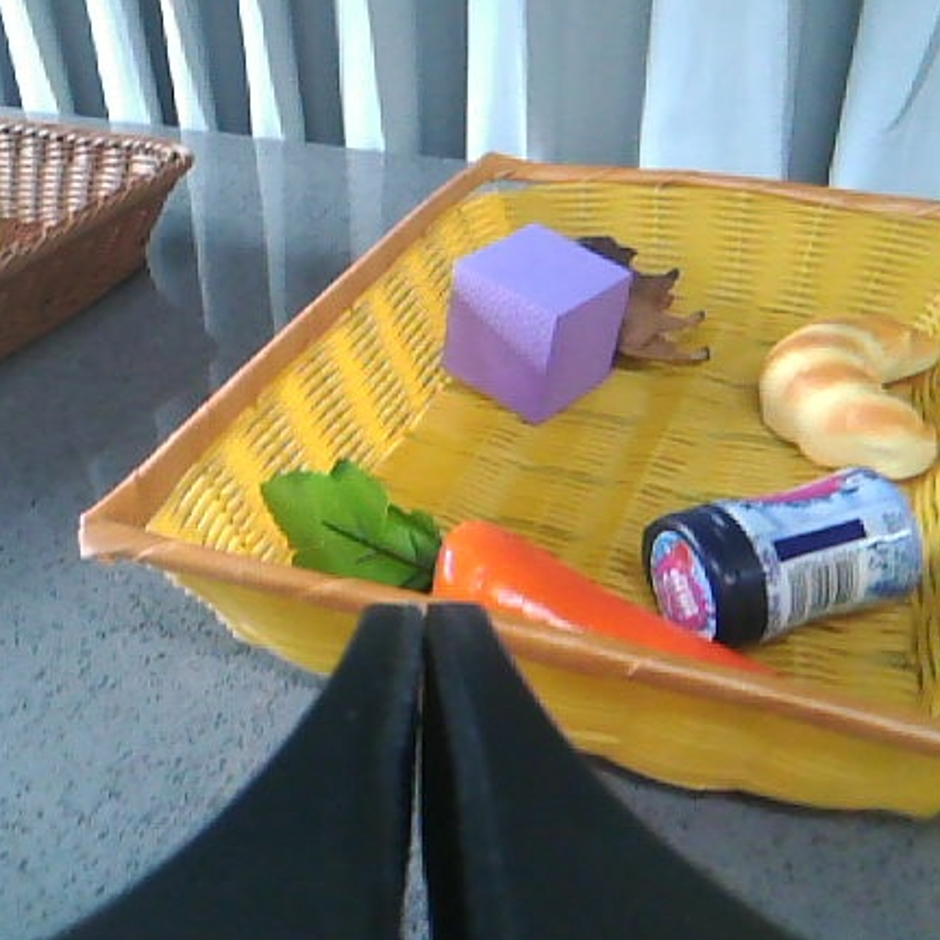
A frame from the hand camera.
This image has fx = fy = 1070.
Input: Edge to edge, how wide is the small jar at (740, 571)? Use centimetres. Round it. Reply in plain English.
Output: The width across the small jar at (740, 571) works out to 4cm.
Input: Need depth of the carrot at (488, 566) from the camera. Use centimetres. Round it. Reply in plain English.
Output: Seen from the camera, the carrot at (488, 566) lies at a depth of 34cm.
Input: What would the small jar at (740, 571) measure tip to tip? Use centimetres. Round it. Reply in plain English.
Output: Based on the photo, the length of the small jar at (740, 571) is estimated at 9cm.
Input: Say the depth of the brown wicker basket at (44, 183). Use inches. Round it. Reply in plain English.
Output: The distance between the lens and the brown wicker basket at (44, 183) is 28in.
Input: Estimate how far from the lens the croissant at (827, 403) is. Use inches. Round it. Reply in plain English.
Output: The camera is separated from the croissant at (827, 403) by 18in.
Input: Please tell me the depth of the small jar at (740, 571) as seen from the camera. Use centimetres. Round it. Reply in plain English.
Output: The camera is separated from the small jar at (740, 571) by 35cm.
